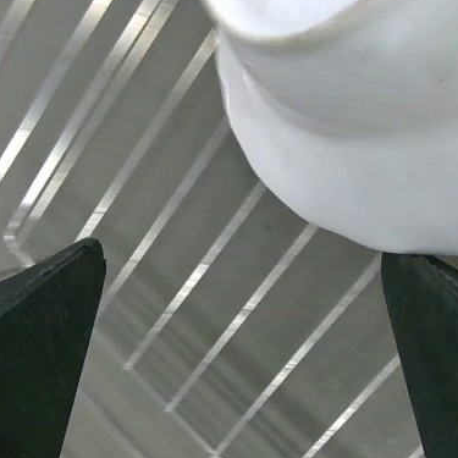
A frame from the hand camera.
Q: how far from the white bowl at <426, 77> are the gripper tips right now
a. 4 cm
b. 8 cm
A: b
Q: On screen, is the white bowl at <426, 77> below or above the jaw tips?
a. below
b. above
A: b
